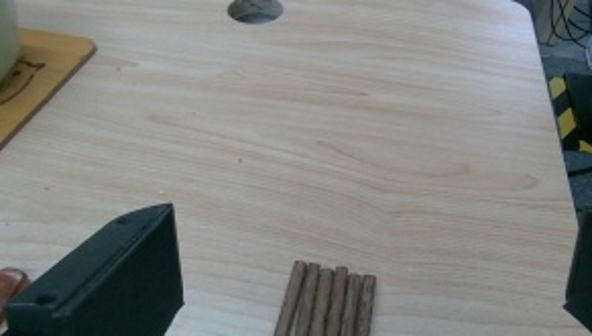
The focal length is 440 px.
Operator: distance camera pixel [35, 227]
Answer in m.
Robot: Roughly 0.251 meters.
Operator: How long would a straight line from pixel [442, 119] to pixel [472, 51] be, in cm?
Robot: Roughly 9.6 centimeters.
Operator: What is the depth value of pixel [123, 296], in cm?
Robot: Roughly 7.4 centimeters.
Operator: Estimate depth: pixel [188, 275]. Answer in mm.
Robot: Roughly 228 millimeters.
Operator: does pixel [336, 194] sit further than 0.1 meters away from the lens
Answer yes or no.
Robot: Yes.
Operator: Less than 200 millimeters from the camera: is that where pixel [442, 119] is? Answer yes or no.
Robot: No.
